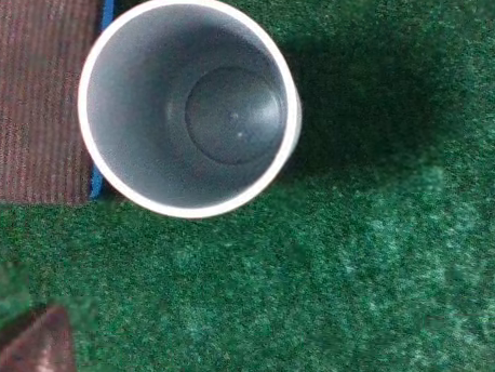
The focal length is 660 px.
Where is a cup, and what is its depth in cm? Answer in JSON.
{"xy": [189, 105], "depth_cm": 31.8}
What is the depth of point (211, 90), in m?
0.32
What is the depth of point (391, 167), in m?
0.32
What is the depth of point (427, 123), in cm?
31.8
